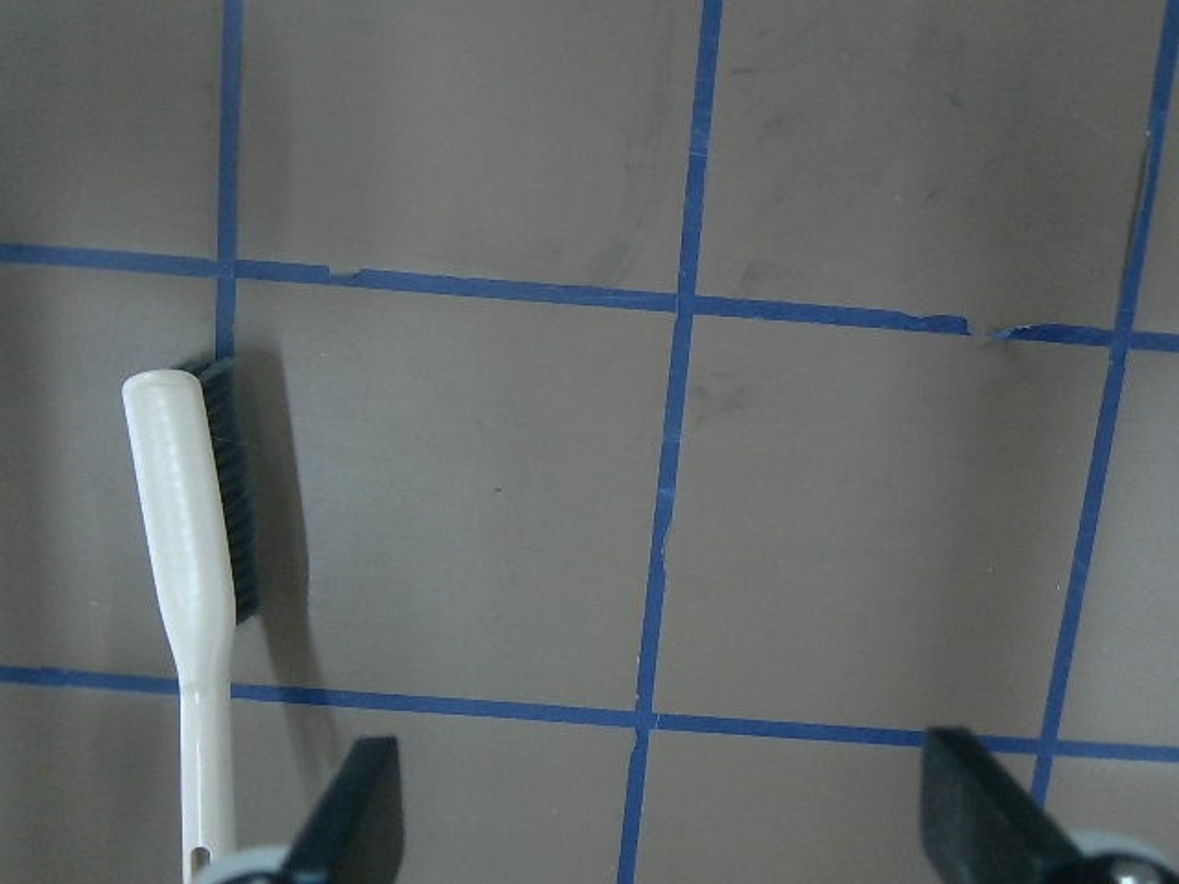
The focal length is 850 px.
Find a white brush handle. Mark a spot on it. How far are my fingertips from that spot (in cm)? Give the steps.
Where the fingertips would meet: at (658, 756), depth ~ 16.0 cm
White brush handle: at (161, 400), depth ~ 40.6 cm
Forward = object depth - fingertip depth = 40.6 - 16.0 = 24.6 cm
Right of the fingertips ~ -22.1 cm
Down from the fingertips ~ -7.7 cm
Total distance = sqrt(forward**2 + right**2 + down**2) = sqrt(24.6**2 + (-22.1)**2 + (-7.7)**2) = 34.0 cm
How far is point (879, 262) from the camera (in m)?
0.452
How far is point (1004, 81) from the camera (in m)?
0.437
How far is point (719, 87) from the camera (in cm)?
43.7
